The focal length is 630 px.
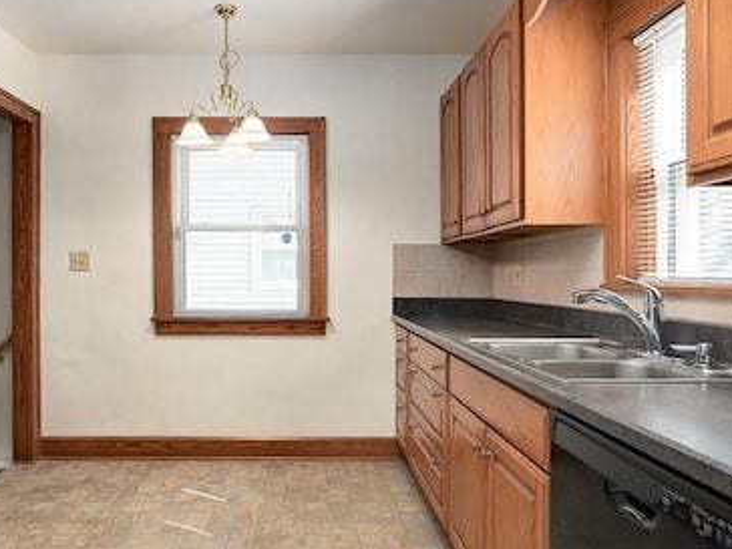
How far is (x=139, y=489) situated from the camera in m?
3.20

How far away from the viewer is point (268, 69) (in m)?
3.77

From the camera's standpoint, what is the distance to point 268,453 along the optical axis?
3800mm

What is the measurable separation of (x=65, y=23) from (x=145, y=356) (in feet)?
6.40

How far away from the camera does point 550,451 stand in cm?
157

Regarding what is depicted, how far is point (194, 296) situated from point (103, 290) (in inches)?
21.8

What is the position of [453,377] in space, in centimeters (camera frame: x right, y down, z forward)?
(31, 38, 244)

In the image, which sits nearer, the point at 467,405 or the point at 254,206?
the point at 467,405

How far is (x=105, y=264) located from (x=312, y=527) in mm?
1965

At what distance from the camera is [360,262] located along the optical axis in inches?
153

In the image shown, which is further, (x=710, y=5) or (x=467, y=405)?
(x=467, y=405)

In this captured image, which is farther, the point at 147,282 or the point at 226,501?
the point at 147,282

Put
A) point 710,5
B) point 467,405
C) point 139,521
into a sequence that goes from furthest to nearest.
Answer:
point 139,521, point 467,405, point 710,5

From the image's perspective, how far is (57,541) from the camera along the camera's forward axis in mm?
2533

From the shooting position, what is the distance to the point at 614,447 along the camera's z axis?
1.28m

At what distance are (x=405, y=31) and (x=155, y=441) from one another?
9.10ft

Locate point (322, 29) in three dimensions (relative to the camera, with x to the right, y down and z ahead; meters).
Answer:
(-0.24, -1.32, 3.38)

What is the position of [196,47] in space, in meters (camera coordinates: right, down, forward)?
(-1.01, -1.34, 3.59)

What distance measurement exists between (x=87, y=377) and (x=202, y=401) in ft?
2.35

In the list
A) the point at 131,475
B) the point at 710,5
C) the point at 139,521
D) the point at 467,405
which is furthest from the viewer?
the point at 131,475

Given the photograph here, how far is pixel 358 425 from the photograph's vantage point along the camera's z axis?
12.8ft

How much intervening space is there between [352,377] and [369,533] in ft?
3.95

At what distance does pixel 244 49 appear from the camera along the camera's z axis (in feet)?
12.0
